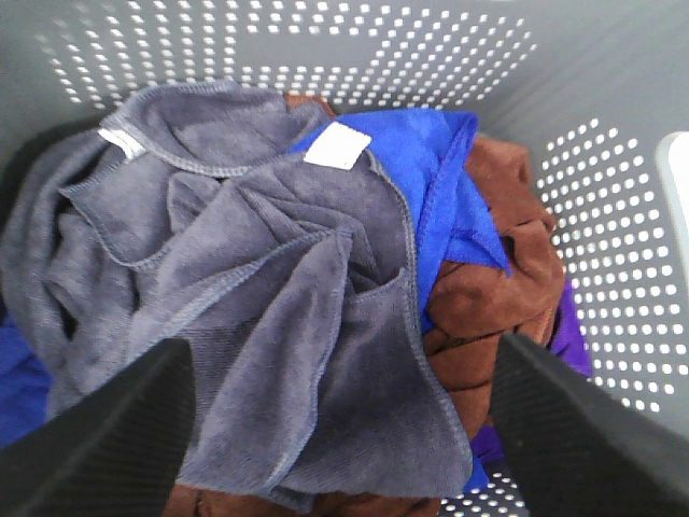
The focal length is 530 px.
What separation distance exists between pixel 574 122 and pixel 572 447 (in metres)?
0.28

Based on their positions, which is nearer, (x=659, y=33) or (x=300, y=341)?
(x=300, y=341)

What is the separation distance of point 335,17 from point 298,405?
0.18 meters

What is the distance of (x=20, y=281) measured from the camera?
0.871 feet

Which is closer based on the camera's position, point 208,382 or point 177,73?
point 208,382

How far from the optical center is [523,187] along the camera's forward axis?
0.33m

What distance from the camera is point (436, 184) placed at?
0.31 meters

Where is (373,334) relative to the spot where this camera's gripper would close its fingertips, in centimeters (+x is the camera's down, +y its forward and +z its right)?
(2.0, 15.7, 1.6)

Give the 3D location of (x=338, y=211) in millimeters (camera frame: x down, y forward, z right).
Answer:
(-13, 286, -2)

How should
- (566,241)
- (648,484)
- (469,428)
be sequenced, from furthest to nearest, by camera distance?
(566,241) > (469,428) > (648,484)

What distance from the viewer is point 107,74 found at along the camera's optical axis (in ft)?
0.90

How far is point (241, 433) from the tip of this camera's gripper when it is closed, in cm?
12.3

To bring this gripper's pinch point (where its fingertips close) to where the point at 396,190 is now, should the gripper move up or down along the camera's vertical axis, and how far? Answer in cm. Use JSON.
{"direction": "up", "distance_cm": 5.7}

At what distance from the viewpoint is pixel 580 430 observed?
0.08 metres

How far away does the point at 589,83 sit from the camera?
307mm

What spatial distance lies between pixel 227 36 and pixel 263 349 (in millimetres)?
151

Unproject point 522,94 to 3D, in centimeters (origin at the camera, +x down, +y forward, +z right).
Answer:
(-9.0, 34.3, 11.6)

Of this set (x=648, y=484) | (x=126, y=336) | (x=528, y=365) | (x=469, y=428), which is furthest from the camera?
(x=469, y=428)

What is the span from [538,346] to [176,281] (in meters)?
0.18

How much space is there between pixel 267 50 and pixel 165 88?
2.45 inches

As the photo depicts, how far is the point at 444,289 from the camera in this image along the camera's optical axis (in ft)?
1.03

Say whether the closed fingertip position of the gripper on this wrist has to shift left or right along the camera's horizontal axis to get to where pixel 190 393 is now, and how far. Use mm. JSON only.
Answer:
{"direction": "left", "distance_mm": 33}

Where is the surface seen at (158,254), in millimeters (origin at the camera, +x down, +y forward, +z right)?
(10, 273, -94)

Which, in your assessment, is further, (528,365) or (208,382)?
(208,382)

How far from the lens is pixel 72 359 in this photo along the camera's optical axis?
256mm

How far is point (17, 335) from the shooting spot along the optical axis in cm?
26.6

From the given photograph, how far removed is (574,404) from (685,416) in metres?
0.24
